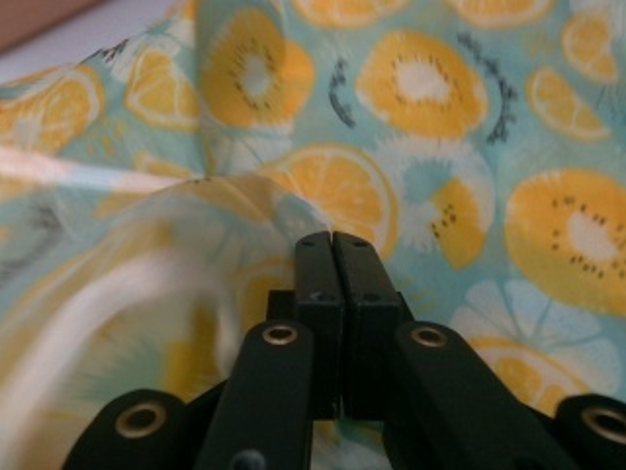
1. Estimate the camera's range to the bag located at (580, 224). (in m)
0.143 metres
2. Check the photo: how much farther is the point at (229, 57) than the point at (310, 257), in m?
0.068 metres
3. i need the depth for the point at (141, 402)
(in m)
0.061 metres
4. For this image, is the camera closer to the point at (386, 300) or not, when compared with the point at (480, 22)? Reply YES or NO.
YES
5. Measure how far the bag located at (580, 224) and the point at (229, 57) are from each other. (in m)
0.137 metres
6. distance the point at (386, 300) and the point at (310, 257)
(in m)
0.023 metres
7. Is the point at (474, 143) more distant from the camera than 0.07 metres? Reply YES or NO.
YES
8. What distance is there between the point at (474, 143) and the point at (141, 402), in m?
0.139 metres
